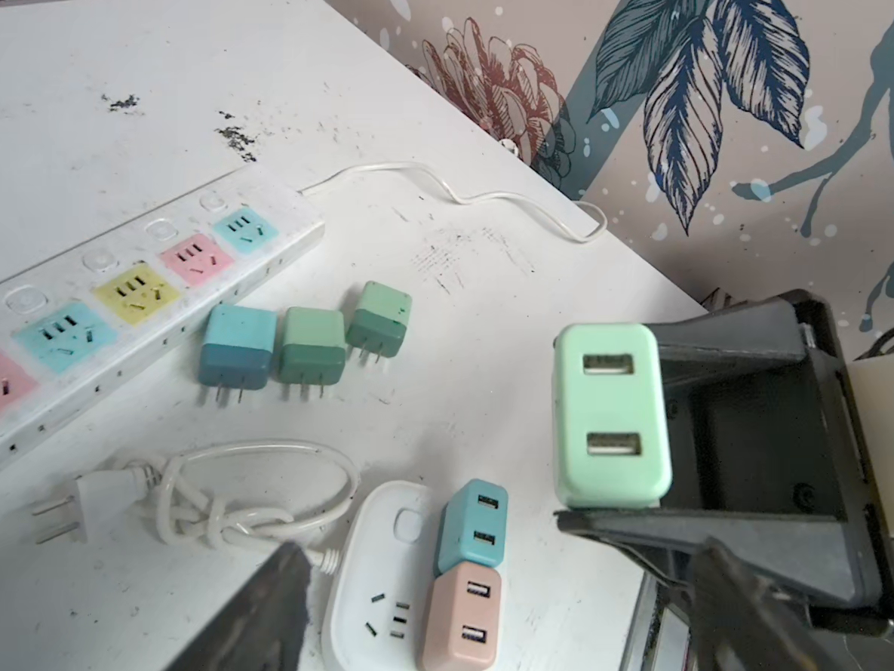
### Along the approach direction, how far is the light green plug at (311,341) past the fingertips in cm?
23.5 cm

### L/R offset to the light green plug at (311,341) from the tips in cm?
Left 12.5 cm

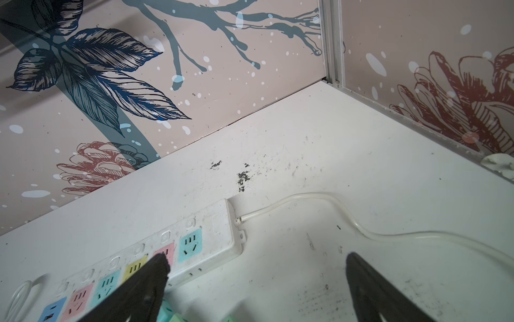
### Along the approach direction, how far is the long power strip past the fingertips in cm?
10.8 cm

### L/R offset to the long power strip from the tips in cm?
Left 6.9 cm

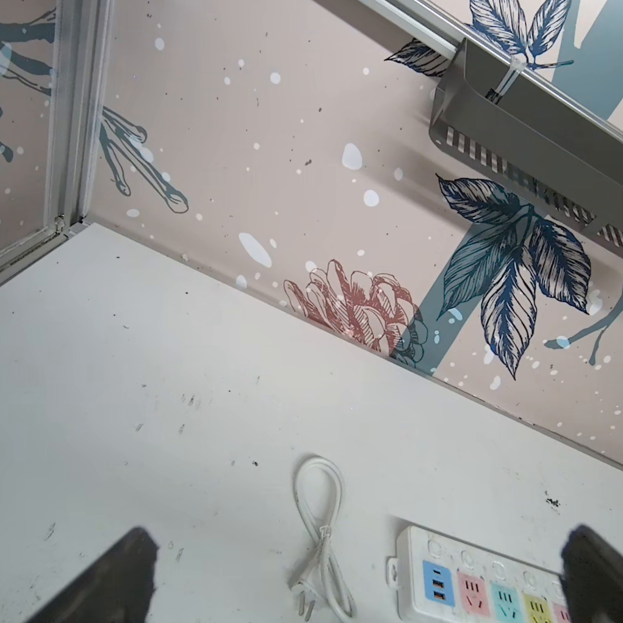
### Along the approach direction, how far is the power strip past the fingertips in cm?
19.0 cm

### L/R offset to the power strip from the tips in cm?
Right 12.0 cm

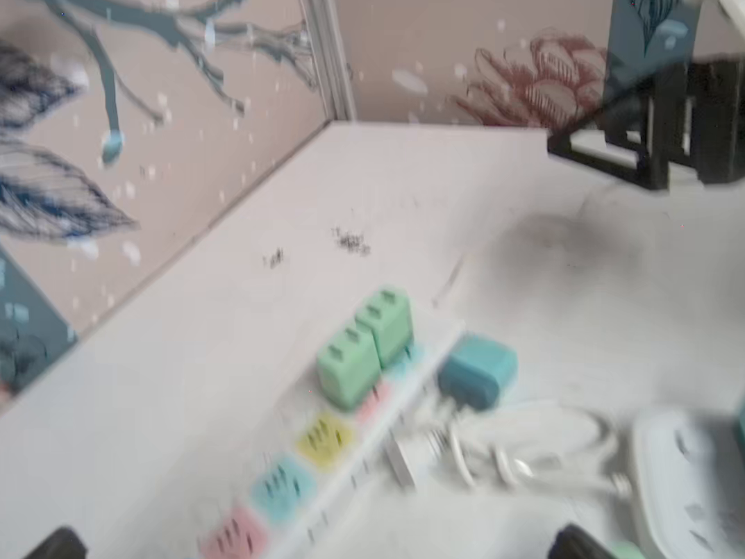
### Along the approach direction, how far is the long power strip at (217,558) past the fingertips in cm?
12.2 cm

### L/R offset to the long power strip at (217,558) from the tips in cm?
Left 5.6 cm

